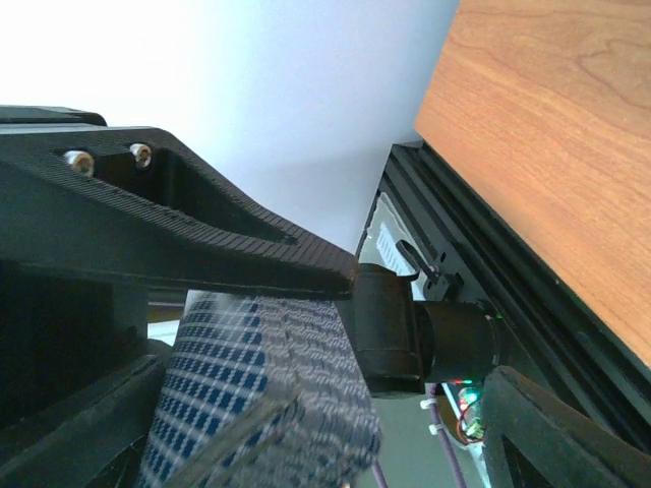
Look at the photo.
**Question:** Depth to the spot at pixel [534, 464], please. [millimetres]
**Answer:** 68 millimetres

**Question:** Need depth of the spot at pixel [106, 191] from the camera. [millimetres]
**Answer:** 74 millimetres

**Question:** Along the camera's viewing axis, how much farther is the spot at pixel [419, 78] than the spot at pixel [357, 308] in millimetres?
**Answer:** 221 millimetres

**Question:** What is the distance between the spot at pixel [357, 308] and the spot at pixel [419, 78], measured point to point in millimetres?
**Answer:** 340 millimetres

